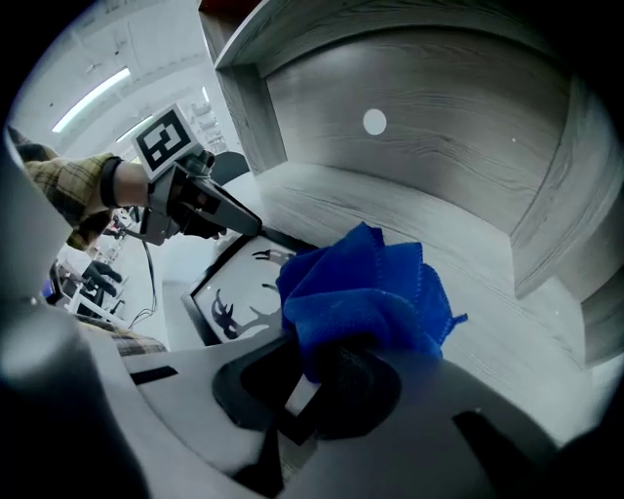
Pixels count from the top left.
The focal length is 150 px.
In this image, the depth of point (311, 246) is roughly 0.18 m.
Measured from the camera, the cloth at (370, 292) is 0.09 m away.
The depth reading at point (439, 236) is 0.16 m.
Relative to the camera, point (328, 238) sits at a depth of 0.19 m.
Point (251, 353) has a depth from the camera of 0.06 m.
